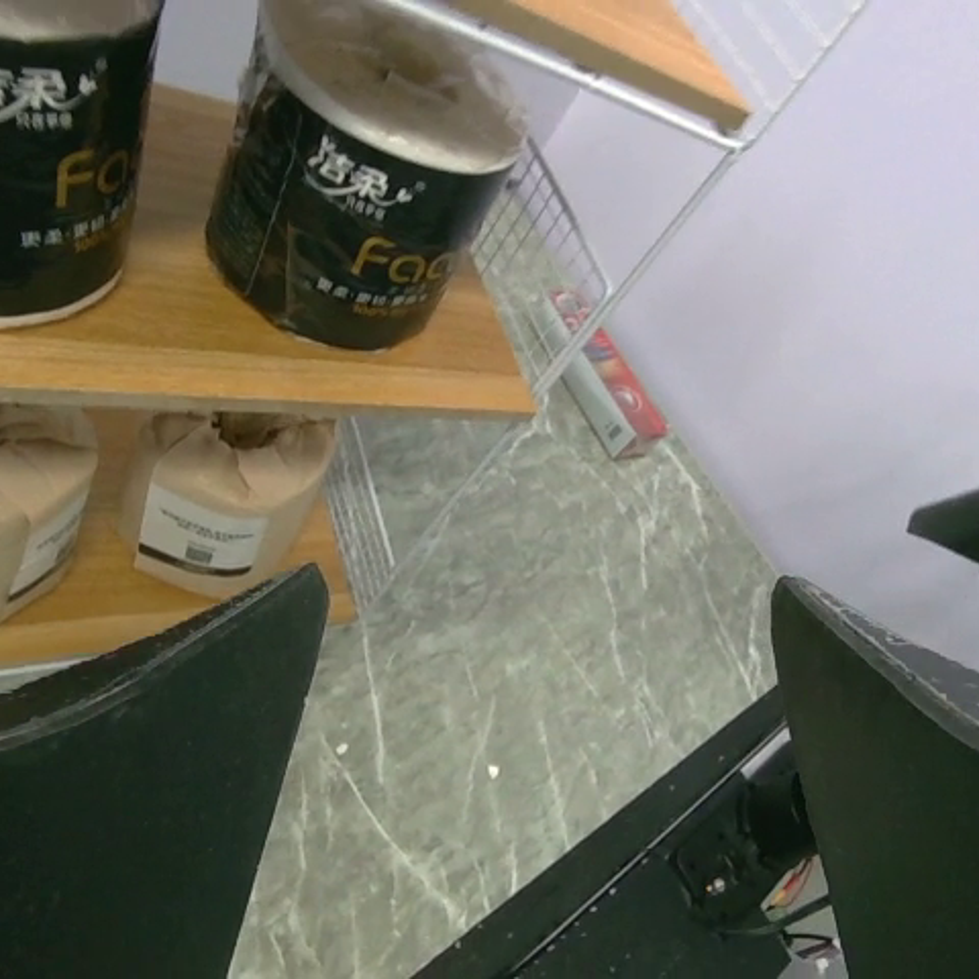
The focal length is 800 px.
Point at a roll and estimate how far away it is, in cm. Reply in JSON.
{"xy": [378, 141], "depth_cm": 26.2}
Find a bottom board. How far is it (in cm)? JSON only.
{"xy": [105, 606], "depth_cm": 45.8}
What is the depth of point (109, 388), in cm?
27.0
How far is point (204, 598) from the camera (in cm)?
49.3
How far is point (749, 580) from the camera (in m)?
0.831
